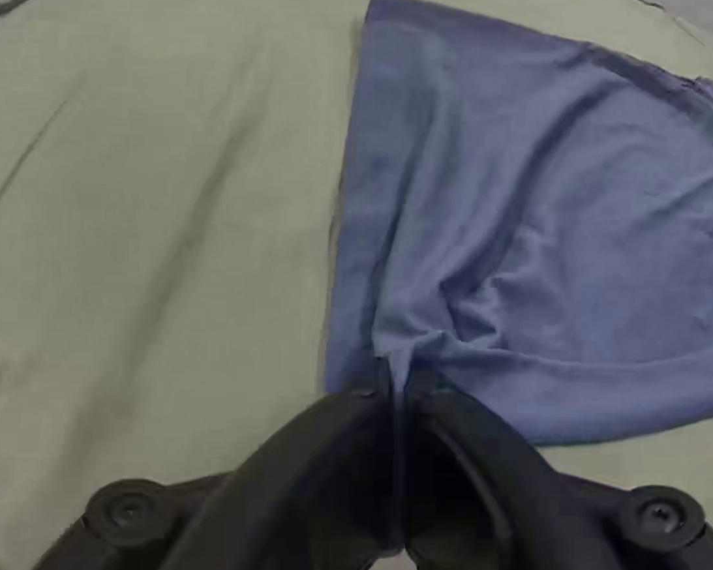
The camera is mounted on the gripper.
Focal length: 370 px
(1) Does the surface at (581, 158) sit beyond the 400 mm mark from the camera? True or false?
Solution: false
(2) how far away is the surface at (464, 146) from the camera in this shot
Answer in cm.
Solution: 20.6
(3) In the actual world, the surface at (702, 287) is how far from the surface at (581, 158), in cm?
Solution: 12.2
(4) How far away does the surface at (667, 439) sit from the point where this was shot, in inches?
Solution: 5.5
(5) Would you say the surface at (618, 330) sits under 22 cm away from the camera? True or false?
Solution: true
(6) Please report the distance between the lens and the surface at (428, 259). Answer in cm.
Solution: 16.4
